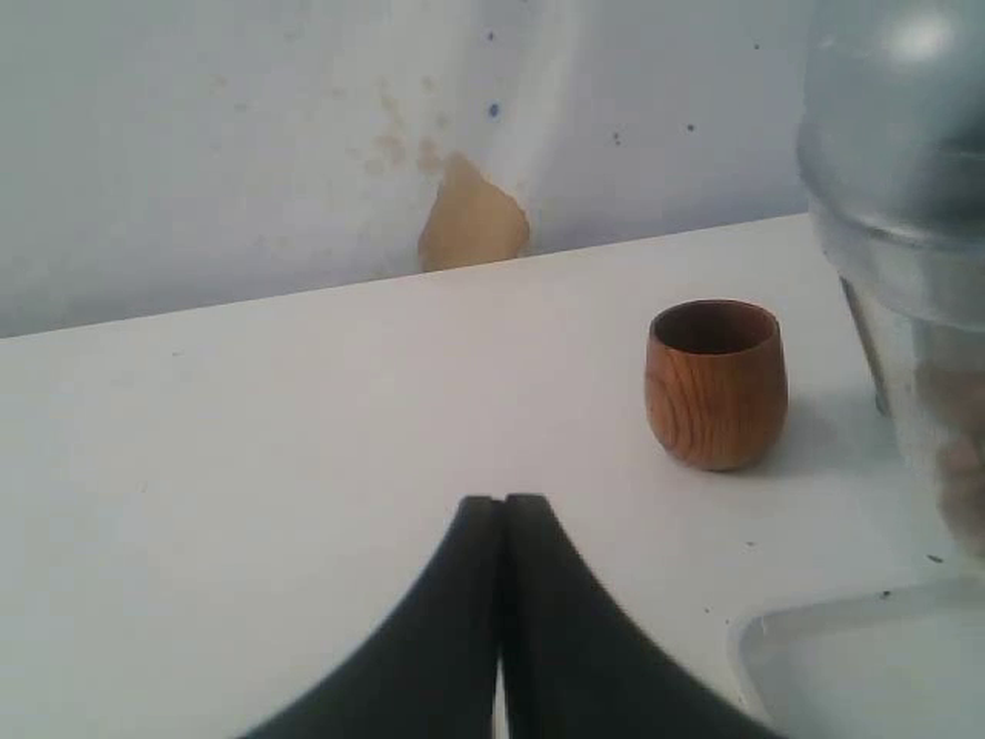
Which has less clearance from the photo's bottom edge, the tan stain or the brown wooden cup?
the brown wooden cup
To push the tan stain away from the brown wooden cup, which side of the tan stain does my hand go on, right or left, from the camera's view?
right
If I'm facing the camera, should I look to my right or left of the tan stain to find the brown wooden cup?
left
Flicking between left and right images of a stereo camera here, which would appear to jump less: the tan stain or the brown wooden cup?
the tan stain
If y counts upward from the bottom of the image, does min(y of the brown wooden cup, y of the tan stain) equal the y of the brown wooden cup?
yes
